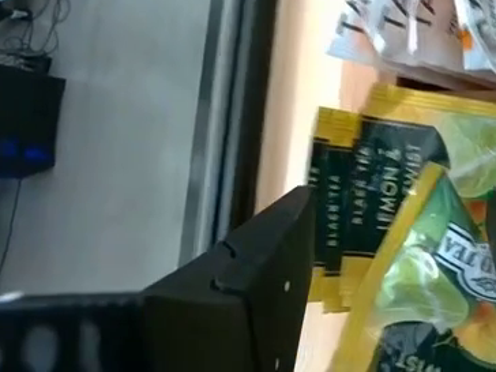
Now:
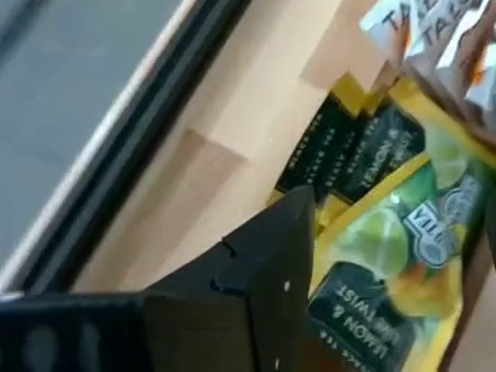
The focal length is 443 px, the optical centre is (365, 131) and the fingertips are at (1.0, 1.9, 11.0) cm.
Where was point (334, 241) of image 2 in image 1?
[371, 306]
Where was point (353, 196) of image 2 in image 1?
[372, 248]
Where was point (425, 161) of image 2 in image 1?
[438, 175]
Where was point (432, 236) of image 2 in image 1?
[476, 267]
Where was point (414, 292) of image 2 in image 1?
out of view
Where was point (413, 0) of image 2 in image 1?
out of view
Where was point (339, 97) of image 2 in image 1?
[326, 137]
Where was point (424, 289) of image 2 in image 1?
out of view
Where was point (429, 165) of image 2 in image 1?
[445, 177]
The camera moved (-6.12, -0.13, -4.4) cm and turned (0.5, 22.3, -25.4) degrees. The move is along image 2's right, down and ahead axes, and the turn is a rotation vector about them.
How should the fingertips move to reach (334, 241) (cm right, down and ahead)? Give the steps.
Match in image 1: (371, 306)
Lens distortion: small
With the camera's turn undone = (371, 306) rotated by (-0.5, -22.3, 25.4) degrees = (107, 273)
Parallax in x = 107 - 334 = -227 px
Pixels from centre = 107 - 365 = -258 px
Depth = (focal length * move right - pixels from centre * move ahead) / parallax = (443 * (-6.12) - (-258) * (-4.4)) / (-227) = (-2711.16 - 1135.2) / (-227) = -3846.36 / (-227) = 16.9 cm
Right of the camera = (x - centre x) * depth / focal length = (334 - 365) * 16.9 / 443 = -1.2 cm
Down from the camera = (y - centre y) * depth / focal length = (241 - 131) * 16.9 / 443 = 4.2 cm
From the fingertips = (right, down, depth) - fingertips = (-1.2, 4.2, 16.9) - (1.0, 1.9, 11.0) = (-2.2, 2.3, 5.9) cm
Is that point where the fingertips would close? no
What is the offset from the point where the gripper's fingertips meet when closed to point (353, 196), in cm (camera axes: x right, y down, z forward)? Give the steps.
Match in image 1: (372, 248)
Lens distortion: small
With the camera's turn undone = (372, 248) rotated by (-0.5, -22.3, 25.4) degrees = (138, 214)
Parallax in x = 138 - 353 = -215 px
Pixels from centre = 138 - 365 = -227 px
Depth = (focal length * move right - pixels from centre * move ahead) / parallax = (443 * (-6.12) - (-227) * (-4.4)) / (-215) = (-2711.16 - 998.8) / (-215) = -3709.96 / (-215) = 17.3 cm
Right of the camera = (x - centre x) * depth / focal length = (353 - 365) * 17.3 / 443 = -0.5 cm
Down from the camera = (y - centre y) * depth / focal length = (196 - 131) * 17.3 / 443 = 2.5 cm
From the fingertips = (right, down, depth) - fingertips = (-0.5, 2.5, 17.3) - (1.0, 1.9, 11.0) = (-1.5, 0.6, 6.3) cm
Is that point where the fingertips would close? no
